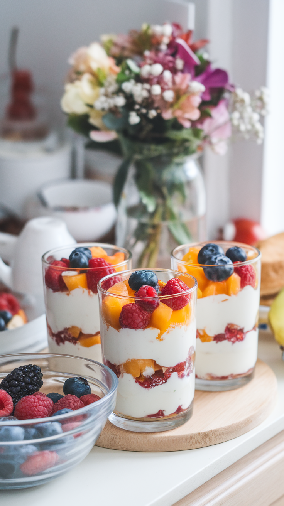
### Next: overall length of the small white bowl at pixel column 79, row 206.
About 0.119 meters.

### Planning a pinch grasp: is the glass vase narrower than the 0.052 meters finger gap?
Nope.

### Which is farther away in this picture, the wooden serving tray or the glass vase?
The farther one is the glass vase.

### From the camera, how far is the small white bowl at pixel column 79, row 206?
I'd say 1.150 meters.

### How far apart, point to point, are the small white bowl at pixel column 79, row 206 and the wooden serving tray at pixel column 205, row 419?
approx 0.592 meters

